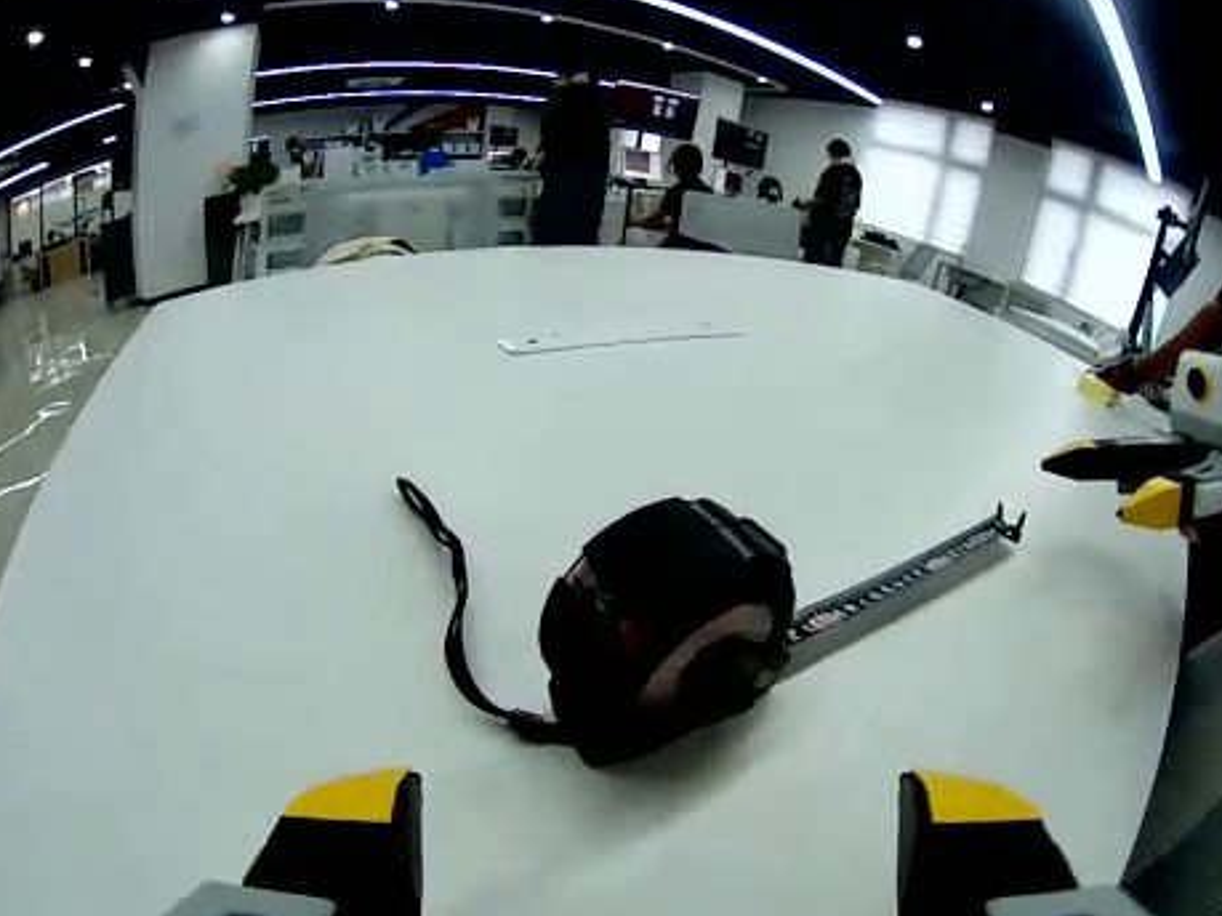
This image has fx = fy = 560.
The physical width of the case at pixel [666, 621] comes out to 8.4 cm.
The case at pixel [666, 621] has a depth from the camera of 15.2 cm.
